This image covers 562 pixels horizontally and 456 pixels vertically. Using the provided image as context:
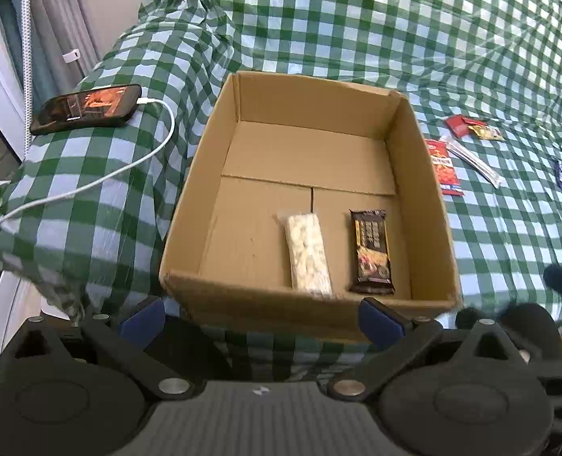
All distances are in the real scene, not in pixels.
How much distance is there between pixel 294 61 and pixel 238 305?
23.41 inches

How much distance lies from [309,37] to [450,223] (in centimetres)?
50.9

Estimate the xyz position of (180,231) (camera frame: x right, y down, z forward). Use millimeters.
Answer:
(-97, 4, 278)

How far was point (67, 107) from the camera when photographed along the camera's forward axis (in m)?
0.297

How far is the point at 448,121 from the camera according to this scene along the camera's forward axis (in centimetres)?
56.4

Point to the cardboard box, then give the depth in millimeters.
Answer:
(208, 160), 351 millimeters

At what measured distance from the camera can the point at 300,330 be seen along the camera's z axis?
1.041 ft

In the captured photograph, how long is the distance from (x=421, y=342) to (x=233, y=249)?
0.997 feet

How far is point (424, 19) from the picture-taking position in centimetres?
52.7

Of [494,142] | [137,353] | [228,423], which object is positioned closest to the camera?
[228,423]

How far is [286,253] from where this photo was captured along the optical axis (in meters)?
0.366

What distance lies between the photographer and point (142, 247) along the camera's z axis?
314mm

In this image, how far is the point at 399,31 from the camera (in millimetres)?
556

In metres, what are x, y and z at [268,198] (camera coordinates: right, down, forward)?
(-0.018, -0.041, 0.409)

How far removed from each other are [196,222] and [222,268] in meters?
0.065

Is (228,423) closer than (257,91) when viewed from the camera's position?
Yes

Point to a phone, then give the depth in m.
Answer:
(89, 108), 0.297 m

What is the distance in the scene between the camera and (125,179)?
29.4 centimetres

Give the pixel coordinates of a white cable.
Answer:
(111,175)

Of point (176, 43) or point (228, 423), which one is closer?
point (228, 423)
